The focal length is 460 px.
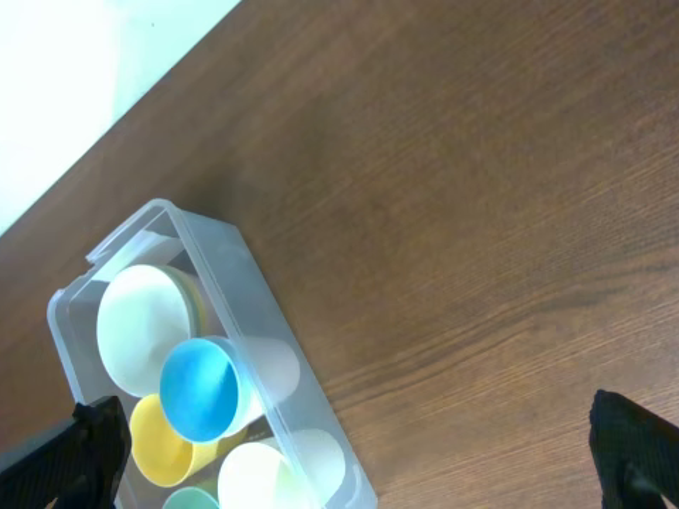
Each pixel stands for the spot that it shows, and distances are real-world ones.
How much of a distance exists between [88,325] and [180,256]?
113mm

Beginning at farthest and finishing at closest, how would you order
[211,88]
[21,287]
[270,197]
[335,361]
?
[21,287], [211,88], [270,197], [335,361]

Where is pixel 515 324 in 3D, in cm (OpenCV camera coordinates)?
(13.3, 5.3, 34.3)

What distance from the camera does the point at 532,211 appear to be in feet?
1.122

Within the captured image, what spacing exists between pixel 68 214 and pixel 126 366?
0.275 m

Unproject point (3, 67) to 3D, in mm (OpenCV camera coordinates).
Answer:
(-325, -182, 445)

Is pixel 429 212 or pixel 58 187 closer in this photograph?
pixel 429 212

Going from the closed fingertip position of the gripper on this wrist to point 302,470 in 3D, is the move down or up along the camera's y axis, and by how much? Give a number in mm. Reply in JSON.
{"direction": "down", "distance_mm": 115}

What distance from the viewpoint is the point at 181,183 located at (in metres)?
0.510

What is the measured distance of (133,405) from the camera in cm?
46.2

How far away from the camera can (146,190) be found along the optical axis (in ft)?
1.757

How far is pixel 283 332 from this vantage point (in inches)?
16.28

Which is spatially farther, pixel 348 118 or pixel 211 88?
pixel 211 88

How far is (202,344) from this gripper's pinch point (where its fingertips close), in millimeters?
270

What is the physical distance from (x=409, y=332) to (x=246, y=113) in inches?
10.86

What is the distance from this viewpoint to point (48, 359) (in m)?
0.601

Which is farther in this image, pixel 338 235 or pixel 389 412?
pixel 338 235

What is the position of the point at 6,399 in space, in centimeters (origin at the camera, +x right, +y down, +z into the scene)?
(-46.3, 20.1, 64.1)

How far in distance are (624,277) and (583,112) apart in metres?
0.123

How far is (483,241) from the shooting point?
0.357 metres

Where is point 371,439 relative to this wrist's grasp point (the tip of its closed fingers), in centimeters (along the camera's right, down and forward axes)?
(2.6, 12.3, 29.6)

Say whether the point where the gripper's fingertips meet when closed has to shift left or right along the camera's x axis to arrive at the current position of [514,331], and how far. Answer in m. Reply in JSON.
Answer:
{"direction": "right", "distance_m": 0.130}

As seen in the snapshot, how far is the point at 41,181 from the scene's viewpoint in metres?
0.609

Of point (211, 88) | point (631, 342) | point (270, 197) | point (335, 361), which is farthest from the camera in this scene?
point (211, 88)

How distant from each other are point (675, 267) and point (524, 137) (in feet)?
0.451

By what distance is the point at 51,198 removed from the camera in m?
0.621

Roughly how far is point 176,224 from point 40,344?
381 mm
